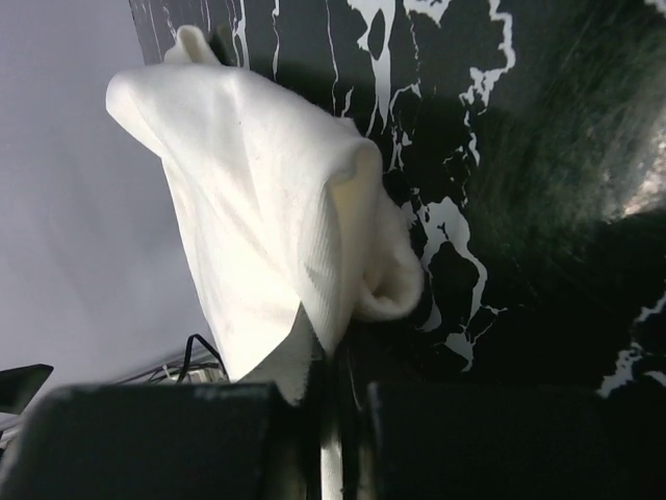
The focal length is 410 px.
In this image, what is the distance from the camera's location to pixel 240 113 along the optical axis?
0.438ft

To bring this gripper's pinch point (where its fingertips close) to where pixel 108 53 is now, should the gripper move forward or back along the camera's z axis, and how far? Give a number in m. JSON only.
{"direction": "forward", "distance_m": 0.359}

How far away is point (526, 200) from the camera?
0.069m

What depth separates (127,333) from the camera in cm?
79.3

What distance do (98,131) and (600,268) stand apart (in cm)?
64.0

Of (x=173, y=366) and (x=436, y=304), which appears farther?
(x=173, y=366)

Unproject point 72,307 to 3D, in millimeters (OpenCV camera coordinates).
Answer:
(-462, 93, 703)

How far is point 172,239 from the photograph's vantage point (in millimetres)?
708

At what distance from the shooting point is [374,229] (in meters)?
0.104

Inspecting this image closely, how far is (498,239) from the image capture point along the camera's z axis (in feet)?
0.252

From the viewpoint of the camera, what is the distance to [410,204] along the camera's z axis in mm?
99

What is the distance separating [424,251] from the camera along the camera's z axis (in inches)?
3.92

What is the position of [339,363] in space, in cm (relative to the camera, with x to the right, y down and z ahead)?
(0.1, 2.3, 8.8)

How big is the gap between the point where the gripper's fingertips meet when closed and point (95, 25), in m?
0.533

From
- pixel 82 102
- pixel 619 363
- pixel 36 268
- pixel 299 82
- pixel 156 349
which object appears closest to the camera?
pixel 619 363

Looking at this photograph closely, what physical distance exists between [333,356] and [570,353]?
0.048 m

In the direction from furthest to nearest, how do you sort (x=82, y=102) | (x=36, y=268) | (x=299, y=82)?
(x=36, y=268) > (x=82, y=102) > (x=299, y=82)

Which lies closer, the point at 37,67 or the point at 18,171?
the point at 37,67

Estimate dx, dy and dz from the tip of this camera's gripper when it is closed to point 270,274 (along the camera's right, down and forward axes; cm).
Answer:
(-2.3, -1.2, 0.4)

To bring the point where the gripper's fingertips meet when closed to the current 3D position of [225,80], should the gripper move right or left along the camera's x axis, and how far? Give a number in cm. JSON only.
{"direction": "left", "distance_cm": 3.7}

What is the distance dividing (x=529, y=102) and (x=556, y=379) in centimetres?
4.9

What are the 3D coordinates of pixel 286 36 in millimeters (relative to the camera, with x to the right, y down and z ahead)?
(-16, -70, 131)

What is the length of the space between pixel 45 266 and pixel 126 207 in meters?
0.158

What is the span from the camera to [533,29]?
59 mm

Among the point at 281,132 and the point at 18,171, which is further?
the point at 18,171

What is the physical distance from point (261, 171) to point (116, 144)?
552 mm

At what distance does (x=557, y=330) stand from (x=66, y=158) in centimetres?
65.5
